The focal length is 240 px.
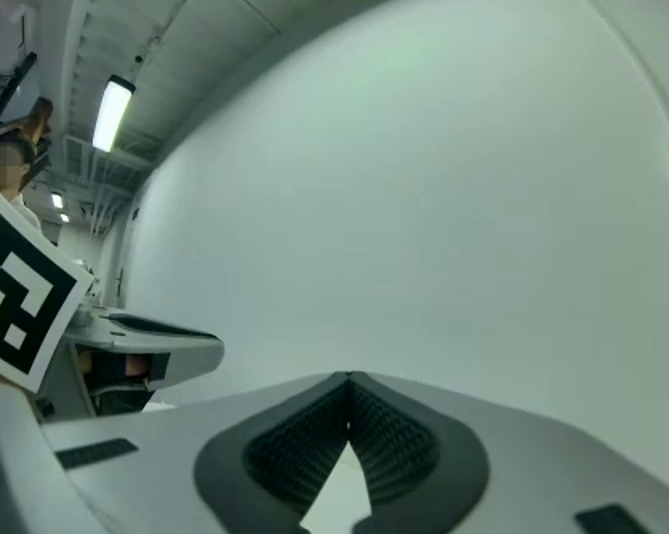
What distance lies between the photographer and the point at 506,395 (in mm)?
305

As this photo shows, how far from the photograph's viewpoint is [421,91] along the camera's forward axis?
0.473 meters

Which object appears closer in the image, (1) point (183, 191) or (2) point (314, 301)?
(2) point (314, 301)

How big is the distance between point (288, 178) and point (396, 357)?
1.882 ft

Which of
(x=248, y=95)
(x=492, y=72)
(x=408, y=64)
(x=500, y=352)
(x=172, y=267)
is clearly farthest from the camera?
(x=172, y=267)

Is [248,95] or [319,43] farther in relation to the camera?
[248,95]

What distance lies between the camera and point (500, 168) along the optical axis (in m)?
0.357

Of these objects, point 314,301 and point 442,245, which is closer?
point 442,245

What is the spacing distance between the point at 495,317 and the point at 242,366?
2.208 feet

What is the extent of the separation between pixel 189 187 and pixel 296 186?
97.9cm

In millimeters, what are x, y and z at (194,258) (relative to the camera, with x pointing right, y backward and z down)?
(-635, -1023, -33)

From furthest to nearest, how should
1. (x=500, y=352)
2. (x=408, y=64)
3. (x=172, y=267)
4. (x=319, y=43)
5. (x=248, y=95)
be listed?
(x=172, y=267) → (x=248, y=95) → (x=319, y=43) → (x=408, y=64) → (x=500, y=352)

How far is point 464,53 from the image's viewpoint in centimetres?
41.3

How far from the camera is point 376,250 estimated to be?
0.485 meters

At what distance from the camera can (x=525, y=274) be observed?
317 mm

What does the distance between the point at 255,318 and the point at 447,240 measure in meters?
0.549

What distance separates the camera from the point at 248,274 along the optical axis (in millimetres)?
738

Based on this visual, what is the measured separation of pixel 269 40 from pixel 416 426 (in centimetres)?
188.6

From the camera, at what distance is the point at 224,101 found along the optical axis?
4.208 feet

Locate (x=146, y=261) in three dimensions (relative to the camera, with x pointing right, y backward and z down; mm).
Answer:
(-1449, -1624, -21)

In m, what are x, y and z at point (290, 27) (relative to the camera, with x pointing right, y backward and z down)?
(-0.275, -1.022, -1.373)

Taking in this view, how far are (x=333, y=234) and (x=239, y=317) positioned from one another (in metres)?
0.417

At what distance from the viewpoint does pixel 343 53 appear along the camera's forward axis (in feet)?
2.224
